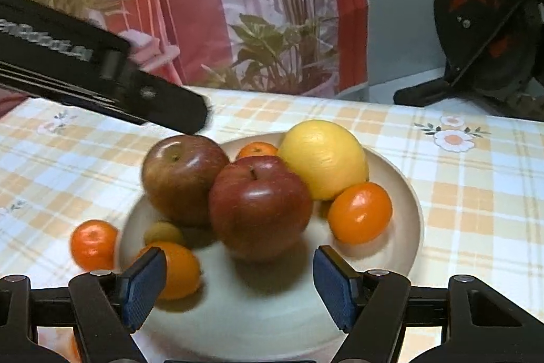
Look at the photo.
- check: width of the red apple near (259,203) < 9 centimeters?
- yes
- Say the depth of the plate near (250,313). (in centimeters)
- Somewhere near 21.5 centimeters.
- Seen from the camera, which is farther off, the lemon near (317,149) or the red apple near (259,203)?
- Farther: the lemon
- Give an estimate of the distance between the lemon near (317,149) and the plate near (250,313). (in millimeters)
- The distance is about 110 millimeters.
